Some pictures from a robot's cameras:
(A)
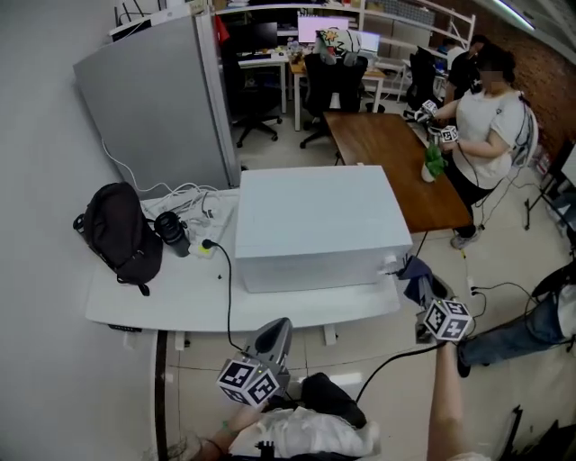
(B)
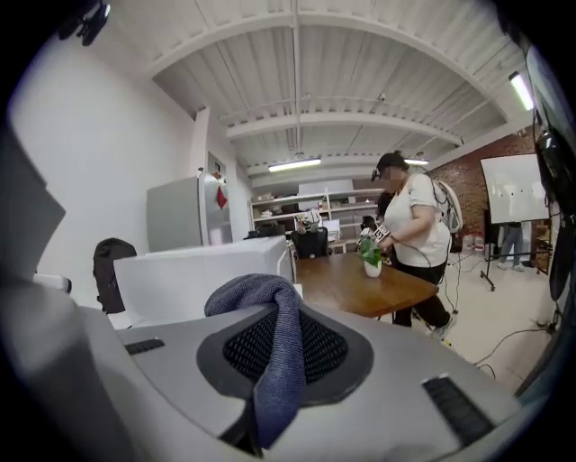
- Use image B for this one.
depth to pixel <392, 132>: 2.2 meters
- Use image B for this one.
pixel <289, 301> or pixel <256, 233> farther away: pixel <256, 233>
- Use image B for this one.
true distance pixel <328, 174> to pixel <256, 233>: 2.8 meters
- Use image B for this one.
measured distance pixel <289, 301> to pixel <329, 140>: 3.5 meters
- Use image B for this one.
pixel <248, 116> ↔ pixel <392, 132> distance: 3.0 meters
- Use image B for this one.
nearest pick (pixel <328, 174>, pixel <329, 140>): pixel <329, 140>
